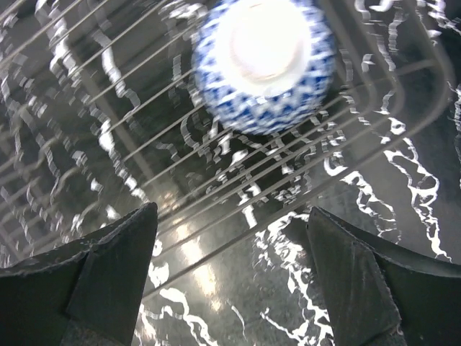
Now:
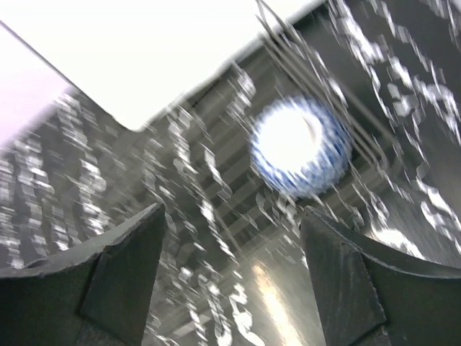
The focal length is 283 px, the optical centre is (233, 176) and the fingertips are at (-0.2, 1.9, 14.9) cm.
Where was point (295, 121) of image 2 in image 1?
out of view
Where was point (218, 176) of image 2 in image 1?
[116, 77]
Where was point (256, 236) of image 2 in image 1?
[175, 169]
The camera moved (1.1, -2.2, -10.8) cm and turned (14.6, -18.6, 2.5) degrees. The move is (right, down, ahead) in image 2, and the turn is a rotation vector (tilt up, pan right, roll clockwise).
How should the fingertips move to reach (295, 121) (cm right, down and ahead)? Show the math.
Match in image 1: out of view, so can't triangulate
Depth by eye ≈ 29.7 cm
Right of the camera = (x - centre x) · depth / focal length = (295 - 233) · 29.7 / 283 = 6.5 cm
Down from the camera = (y - centre y) · depth / focal length = (121 - 176) · 29.7 / 283 = -5.8 cm
Offset = (right, down, depth) - fingertips = (6.5, -5.8, 29.7) - (-0.2, 1.9, 14.9) = (6.7, -7.7, 14.8) cm
Is that point where the fingertips would close? no
